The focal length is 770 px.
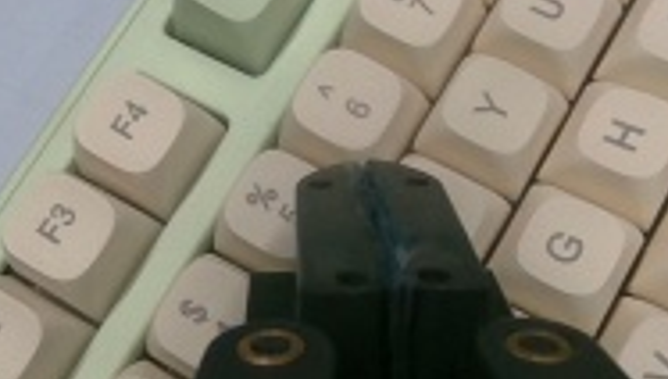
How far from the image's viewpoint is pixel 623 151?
0.111 m

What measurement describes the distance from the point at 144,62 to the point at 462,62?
0.052m

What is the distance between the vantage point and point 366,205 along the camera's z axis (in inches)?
3.75

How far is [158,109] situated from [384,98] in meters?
0.034

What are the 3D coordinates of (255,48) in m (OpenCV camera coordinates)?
(-0.012, -0.022, 0.126)

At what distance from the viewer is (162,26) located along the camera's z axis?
13.3 cm

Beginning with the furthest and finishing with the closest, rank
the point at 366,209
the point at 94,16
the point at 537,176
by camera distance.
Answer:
the point at 94,16, the point at 537,176, the point at 366,209

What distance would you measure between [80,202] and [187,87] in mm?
28

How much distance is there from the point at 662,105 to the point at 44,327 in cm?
9.4

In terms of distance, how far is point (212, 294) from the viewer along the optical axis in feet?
0.353

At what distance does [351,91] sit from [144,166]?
0.033 metres

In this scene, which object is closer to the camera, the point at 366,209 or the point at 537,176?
the point at 366,209

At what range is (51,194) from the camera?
0.372 feet

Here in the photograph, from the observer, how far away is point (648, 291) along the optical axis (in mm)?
106

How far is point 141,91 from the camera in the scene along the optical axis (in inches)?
4.70

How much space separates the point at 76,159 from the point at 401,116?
0.050m

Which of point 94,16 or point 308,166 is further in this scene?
point 94,16

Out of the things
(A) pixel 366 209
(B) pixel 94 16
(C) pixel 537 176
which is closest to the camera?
(A) pixel 366 209

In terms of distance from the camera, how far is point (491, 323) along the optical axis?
8.1 centimetres

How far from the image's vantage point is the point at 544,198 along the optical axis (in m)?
0.111

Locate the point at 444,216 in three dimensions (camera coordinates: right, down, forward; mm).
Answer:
(13, 3, 93)

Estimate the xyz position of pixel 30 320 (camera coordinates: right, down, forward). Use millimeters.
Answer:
(-43, 19, 108)

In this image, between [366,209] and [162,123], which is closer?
[366,209]
